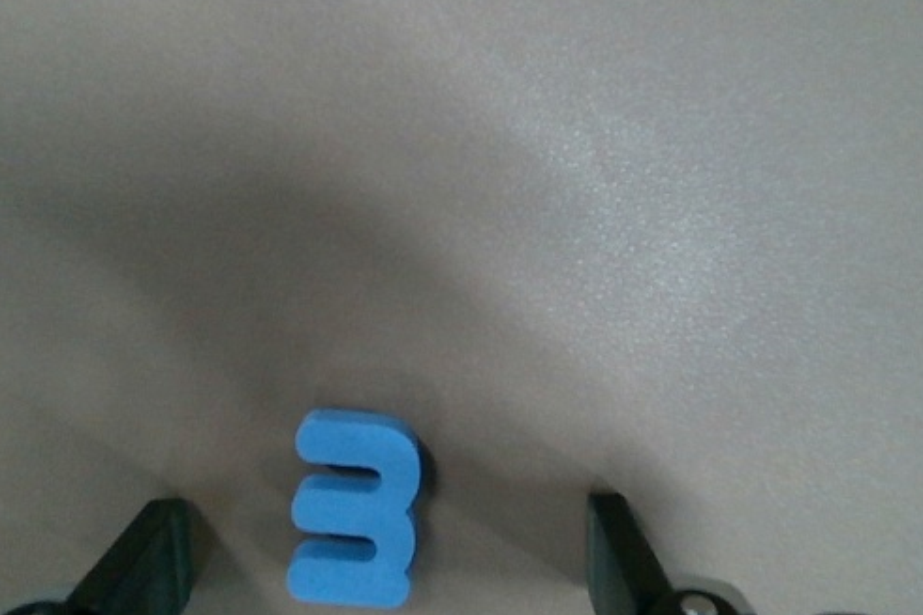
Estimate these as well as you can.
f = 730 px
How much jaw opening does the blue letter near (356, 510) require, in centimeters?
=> 2.4 centimeters
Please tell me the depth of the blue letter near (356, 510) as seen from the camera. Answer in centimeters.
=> 13.6 centimeters
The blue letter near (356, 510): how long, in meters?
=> 0.037 meters
